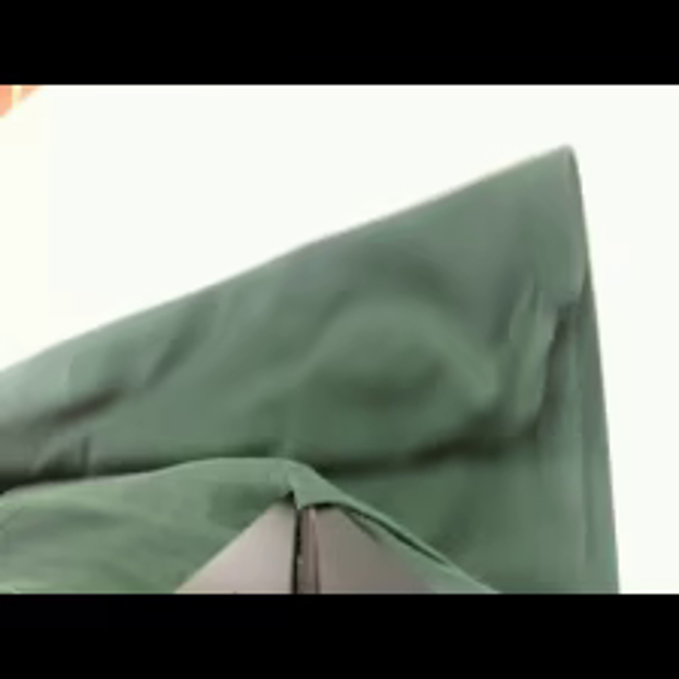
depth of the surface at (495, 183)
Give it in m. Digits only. 0.301
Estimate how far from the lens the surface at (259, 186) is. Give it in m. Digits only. 0.393
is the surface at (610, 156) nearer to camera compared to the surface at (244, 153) Yes.
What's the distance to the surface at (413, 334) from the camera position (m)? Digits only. 0.309
